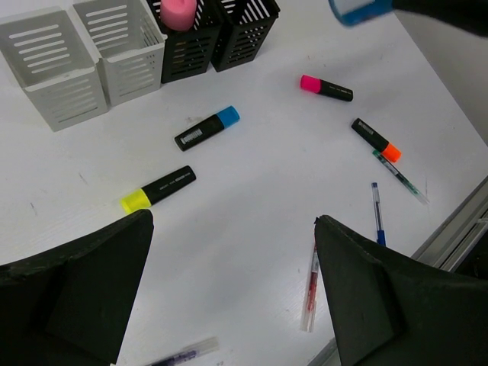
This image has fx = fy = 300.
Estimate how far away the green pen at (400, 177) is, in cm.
58.0
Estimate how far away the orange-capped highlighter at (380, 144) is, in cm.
55.3
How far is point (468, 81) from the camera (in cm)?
67.4
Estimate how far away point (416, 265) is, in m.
0.083
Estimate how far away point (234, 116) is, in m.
0.463
